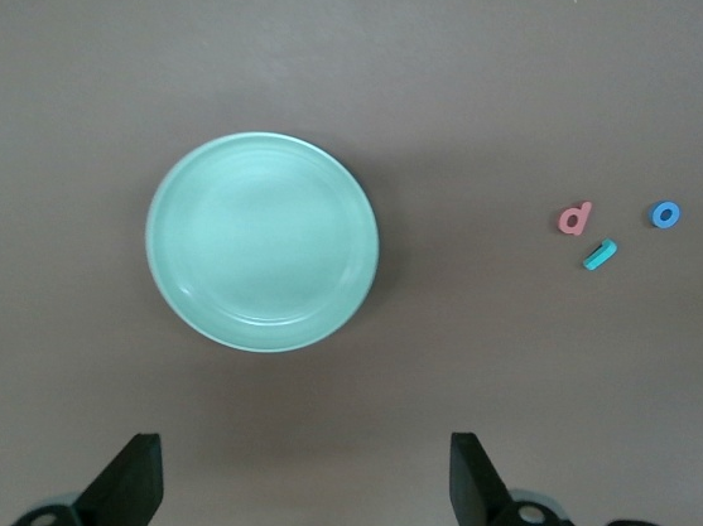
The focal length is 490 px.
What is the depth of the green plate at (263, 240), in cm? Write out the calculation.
True size ≈ 19.8 cm
Edge pixels: (147, 242), (378, 242)
Apparent size = 378 - 147 = 231 px
Distance from the camera = focal length · true size / apparent size = 490 · 19.8 / 231 = 42.0 cm
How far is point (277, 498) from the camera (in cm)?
53.4
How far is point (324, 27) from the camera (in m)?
0.395
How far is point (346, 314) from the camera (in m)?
0.443
